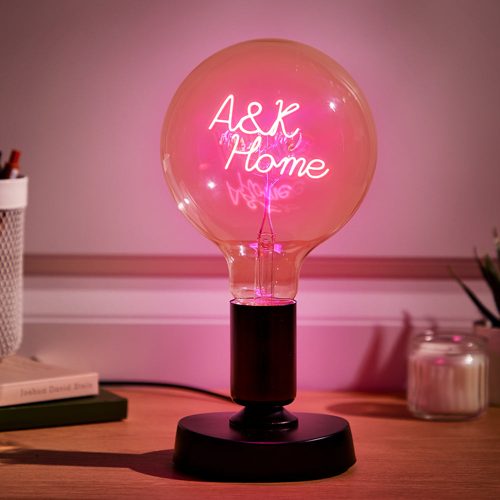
camera range to the black round lamp base:
0.648 m
depth reading for the glass candle jar:
0.786 m
distance camera to the surface at (x=493, y=380):
0.824 m
lens-to-surface at (x=400, y=90) distance:
0.876 m
the surface at (x=126, y=252) depth estimate:
0.884 m
